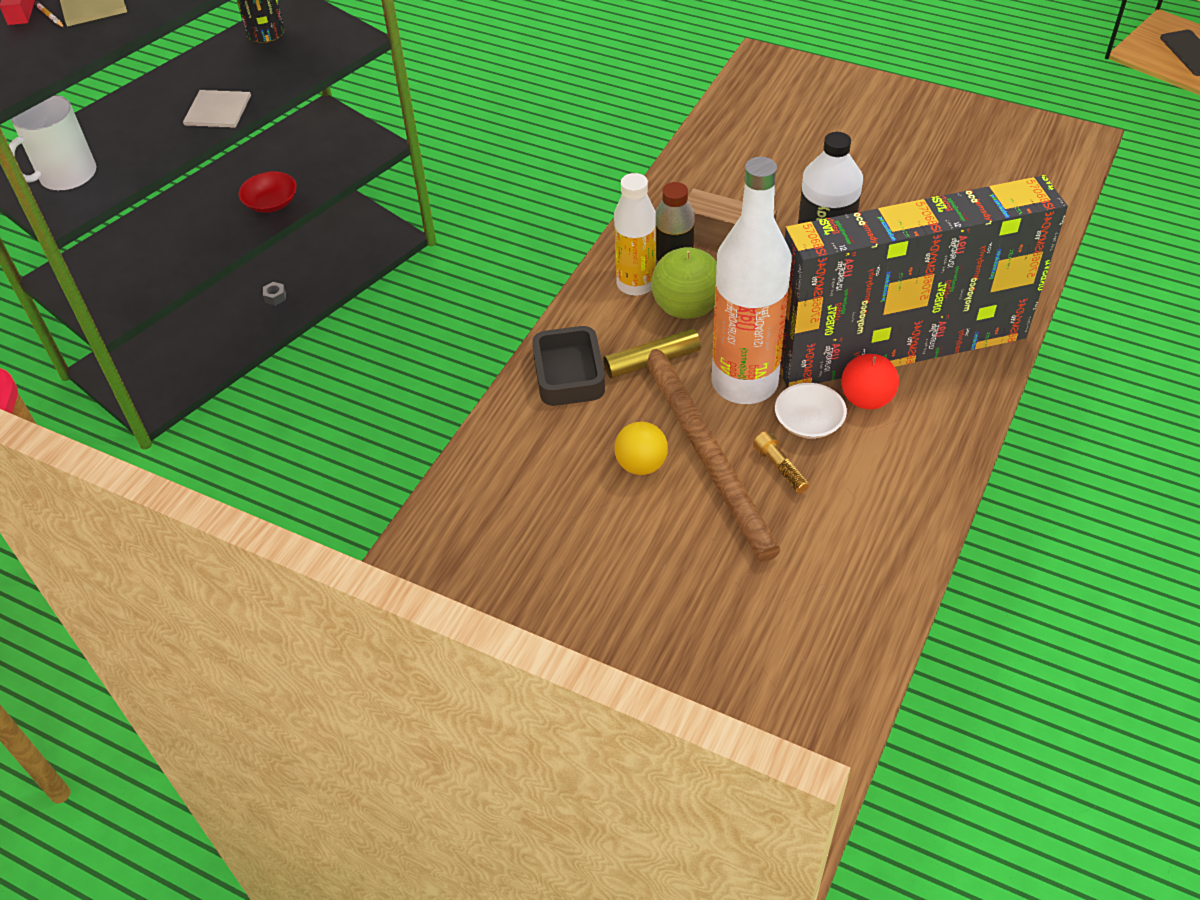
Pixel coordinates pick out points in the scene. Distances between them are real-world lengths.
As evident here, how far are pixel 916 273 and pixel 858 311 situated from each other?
0.235 ft

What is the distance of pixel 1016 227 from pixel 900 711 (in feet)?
2.641

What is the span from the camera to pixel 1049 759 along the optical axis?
1806 mm

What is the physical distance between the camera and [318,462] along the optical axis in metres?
2.197

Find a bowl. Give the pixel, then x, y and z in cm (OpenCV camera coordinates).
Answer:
(810, 410), at (23.3, -4.4, 142.2)

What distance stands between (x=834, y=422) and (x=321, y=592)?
84.0cm

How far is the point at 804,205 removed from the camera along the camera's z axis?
1.509 meters

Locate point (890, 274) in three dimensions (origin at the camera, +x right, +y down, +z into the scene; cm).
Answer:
(30.4, -18.4, 134.4)

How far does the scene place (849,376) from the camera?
4.584 ft

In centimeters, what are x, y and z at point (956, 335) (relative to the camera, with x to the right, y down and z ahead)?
(40.2, -12.9, 144.8)

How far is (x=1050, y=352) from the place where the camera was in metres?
2.297

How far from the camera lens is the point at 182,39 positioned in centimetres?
303.0

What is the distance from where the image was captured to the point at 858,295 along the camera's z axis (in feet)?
4.450

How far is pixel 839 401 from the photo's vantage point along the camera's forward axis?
140.6 cm

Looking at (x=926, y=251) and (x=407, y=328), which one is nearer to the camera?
(x=926, y=251)

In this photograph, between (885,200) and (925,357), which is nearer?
(925,357)

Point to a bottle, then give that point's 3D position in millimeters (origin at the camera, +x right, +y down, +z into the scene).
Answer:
(751, 294), at (154, -158, 1306)

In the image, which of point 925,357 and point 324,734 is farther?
point 925,357

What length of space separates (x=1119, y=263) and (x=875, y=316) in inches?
49.98
